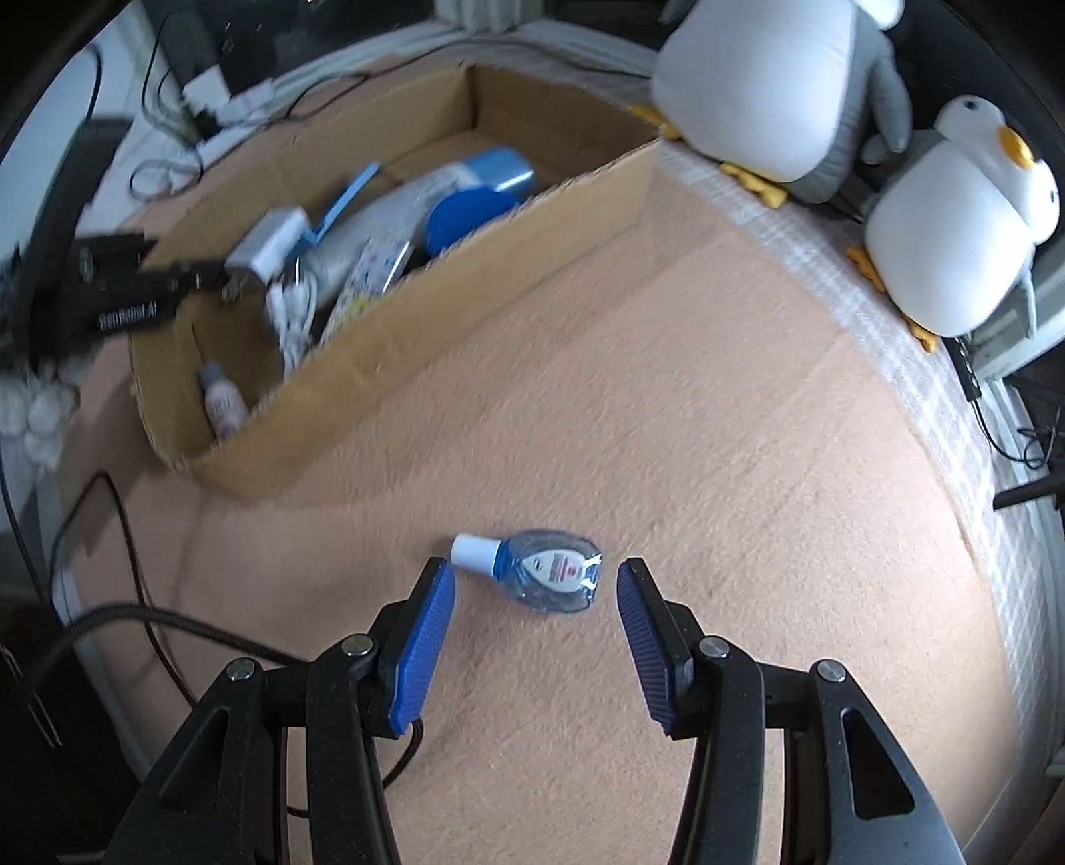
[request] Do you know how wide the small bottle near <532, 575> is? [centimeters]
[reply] 2.6 centimeters
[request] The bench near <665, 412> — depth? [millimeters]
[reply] 178 millimeters
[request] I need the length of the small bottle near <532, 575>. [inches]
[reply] 2.2 inches
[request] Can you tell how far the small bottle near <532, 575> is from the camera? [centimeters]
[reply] 14.3 centimeters
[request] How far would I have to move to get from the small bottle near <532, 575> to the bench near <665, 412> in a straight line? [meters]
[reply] 0.093 meters
